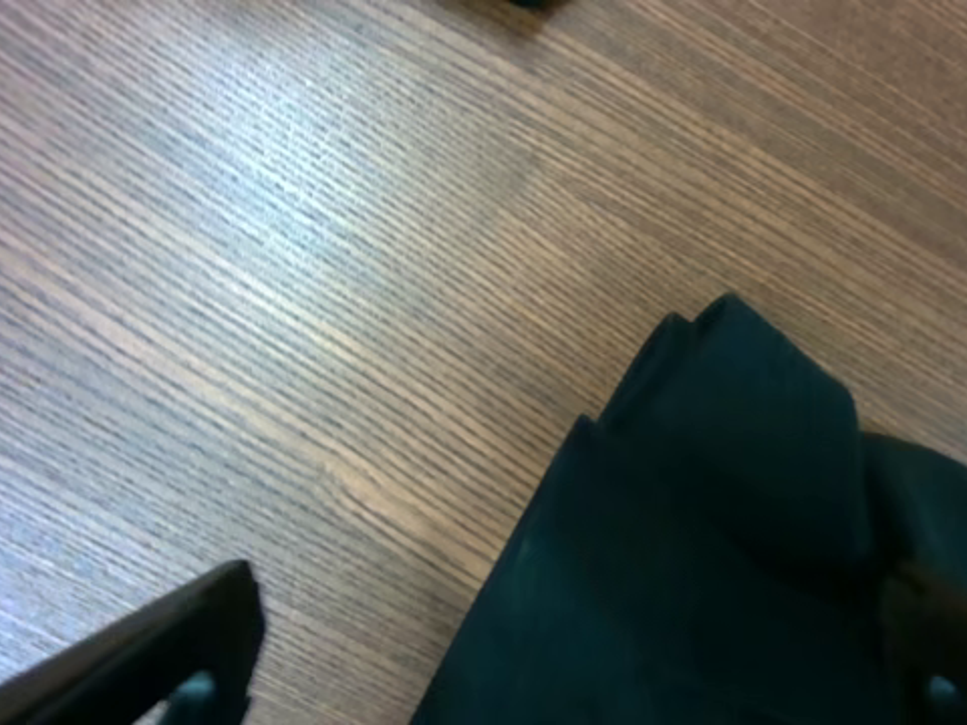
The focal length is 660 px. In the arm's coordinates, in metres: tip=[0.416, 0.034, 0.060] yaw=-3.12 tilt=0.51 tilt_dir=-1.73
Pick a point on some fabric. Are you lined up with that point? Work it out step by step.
Fabric: at (724, 516)
Where the gripper would land: (542, 511)
Error right in the picture ≈ 0.046 m
Error up in the picture ≈ -0.001 m
Picture right, in the arm's axes = (cos(yaw), sin(yaw)) = (cos(-3.12), sin(-3.12)) = (-1.000, -0.022)
Picture up, in the arm's axes = (-sin(yaw), cos(yaw)) = (0.022, -1.000)
Move = error right × picture right + error up × picture up = 0.046 × (-1.000, -0.022) + (-0.001) × (0.022, -1.000) = (-0.046, 0.000) m
Target = tip + move = (0.416, 0.034) + (-0.046, 0.000) = (0.370, 0.034) m
Distance to move = √((-0.046)² + 0.000²) = 0.046 m
Lined up (within 0.02 m)? 0.046 ≥ 0.02, so no
